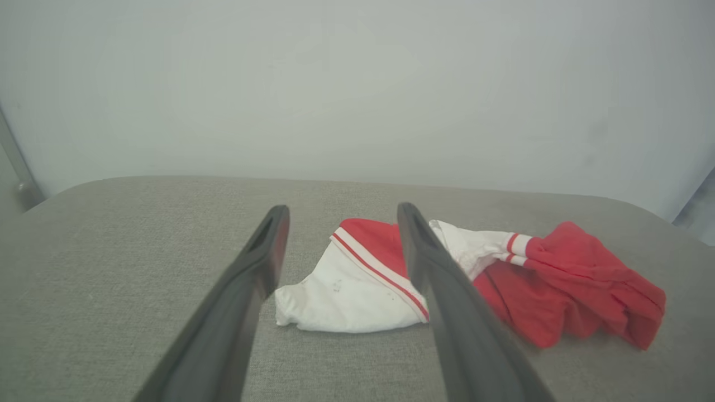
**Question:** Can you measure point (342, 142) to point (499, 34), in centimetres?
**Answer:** 41 cm

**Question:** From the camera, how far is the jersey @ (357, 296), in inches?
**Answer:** 10 in

